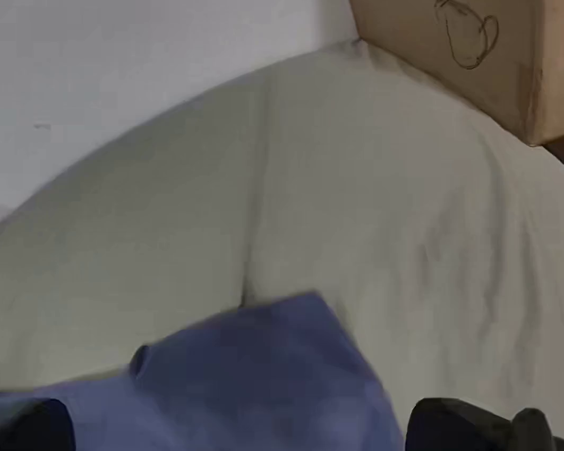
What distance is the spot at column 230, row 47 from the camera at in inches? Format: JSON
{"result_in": 27.5}
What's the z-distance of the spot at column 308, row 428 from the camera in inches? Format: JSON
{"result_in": 7.0}
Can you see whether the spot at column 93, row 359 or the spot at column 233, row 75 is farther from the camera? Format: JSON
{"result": "spot at column 233, row 75"}
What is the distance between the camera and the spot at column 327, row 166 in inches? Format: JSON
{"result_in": 14.6}
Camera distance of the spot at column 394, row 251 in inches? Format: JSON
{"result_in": 10.4}
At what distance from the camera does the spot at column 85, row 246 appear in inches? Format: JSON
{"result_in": 16.7}
